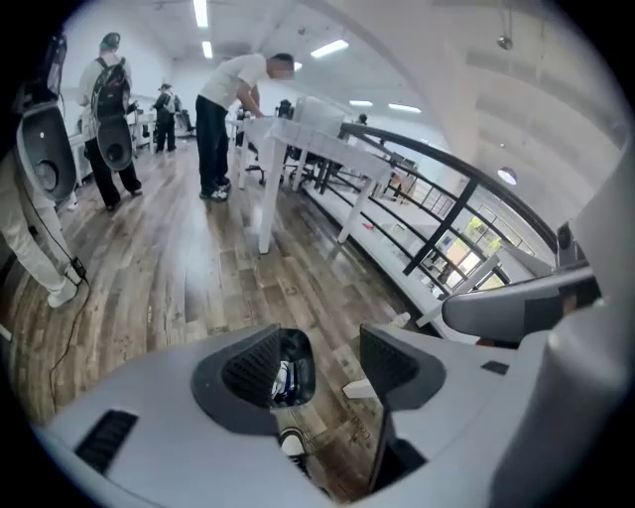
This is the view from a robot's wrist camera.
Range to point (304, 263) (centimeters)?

101.8 cm

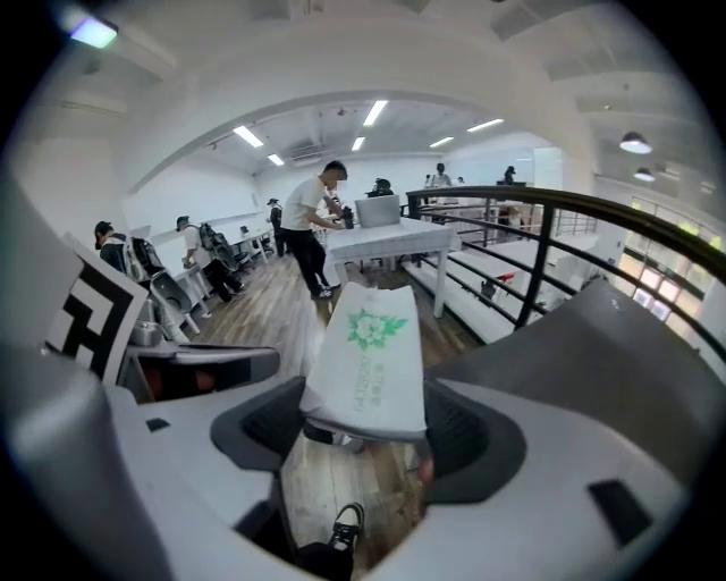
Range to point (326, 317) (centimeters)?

167.6 cm

